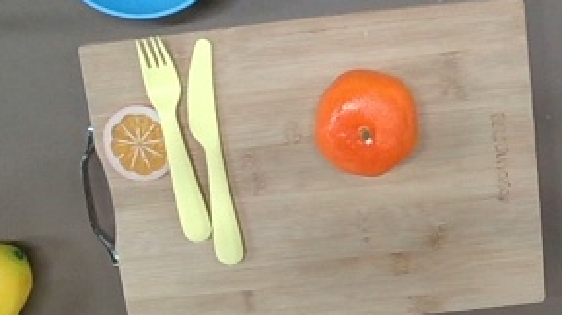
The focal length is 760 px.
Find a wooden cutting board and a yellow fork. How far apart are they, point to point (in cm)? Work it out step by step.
Wooden cutting board: at (317, 265), depth ~ 58.1 cm
Yellow fork: at (174, 137), depth ~ 55.9 cm
Offset in the image plane ~ 14.5 cm
Depth offset = 58.1 - 55.9 = 2.2 cm
Total distance = sqrt(offset in the image plane**2 + depth offset**2) = sqrt(14.5**2 + 2.2**2) = 14.7 cm
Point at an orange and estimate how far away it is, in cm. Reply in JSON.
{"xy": [366, 125], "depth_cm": 50.3}
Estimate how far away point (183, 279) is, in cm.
58.5
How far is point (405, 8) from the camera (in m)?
0.545
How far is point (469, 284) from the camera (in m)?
0.582
